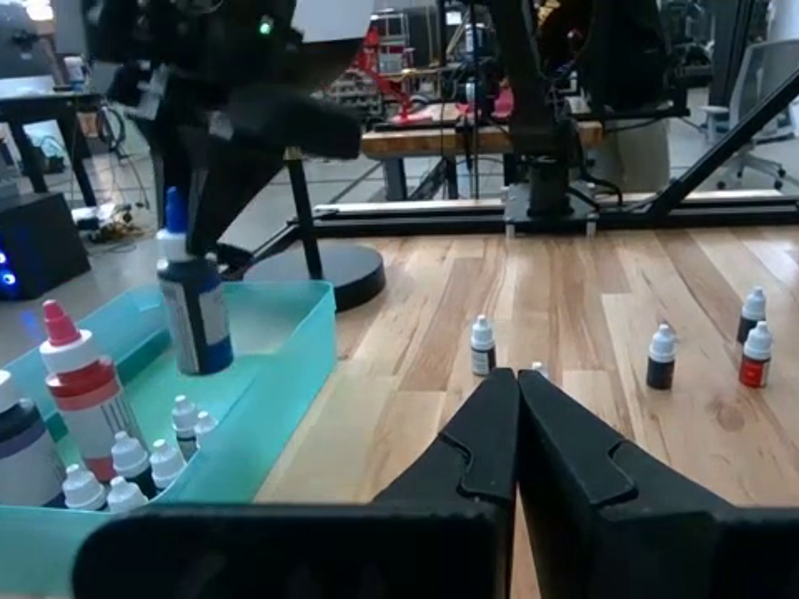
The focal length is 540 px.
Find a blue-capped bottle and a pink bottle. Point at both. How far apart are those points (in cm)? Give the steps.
Blue-capped bottle: pixel (190, 280), depth ≈ 32.4 cm
Pink bottle: pixel (82, 380), depth ≈ 31.2 cm
Difference across the image ≈ 8.3 cm
Depth difference = 32.4 − 31.2 = 1.2 cm
Straight-line distance = √(difference across the image² + depth difference²) = √(8.3² + 1.2²) = 8.4 cm
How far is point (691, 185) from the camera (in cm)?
71.8
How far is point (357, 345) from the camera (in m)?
0.49
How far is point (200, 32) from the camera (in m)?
0.28
